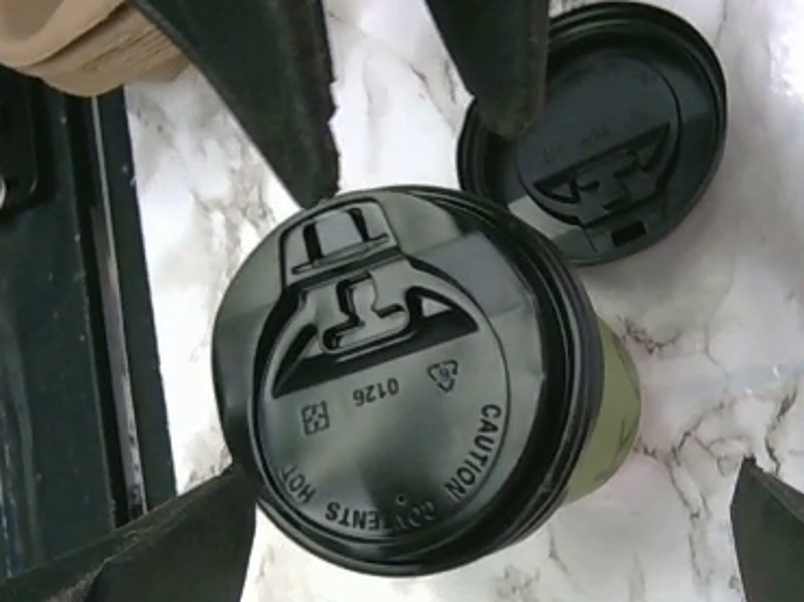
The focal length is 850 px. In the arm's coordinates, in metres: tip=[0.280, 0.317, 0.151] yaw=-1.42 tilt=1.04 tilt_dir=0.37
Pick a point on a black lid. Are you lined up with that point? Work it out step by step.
Black lid: pixel (410, 371)
Going straight down, the gripper lands at: (529, 498)
Gap right in the picture ≈ -0.023 m
Gap up in the picture ≈ 0.026 m
Picture right, in the arm's axes = (cos(yaw), sin(yaw)) = (cos(-1.42), sin(-1.42)) = (0.150, -0.989)
Picture up, in the arm's axes = (-sin(yaw), cos(yaw)) = (0.989, 0.150)
Move = gap right × picture right + gap up × picture up = -0.023 × (0.150, -0.989) + 0.026 × (0.989, 0.150) = (0.022, 0.027) m
Target = tip + move = (0.280, 0.317) + (0.022, 0.027) = (0.302, 0.344) m
Length of the move = √(0.022² + 0.027²) = 0.035 m
Lined up (within 0.02 m)? 0.035 ≥ 0.02, so no
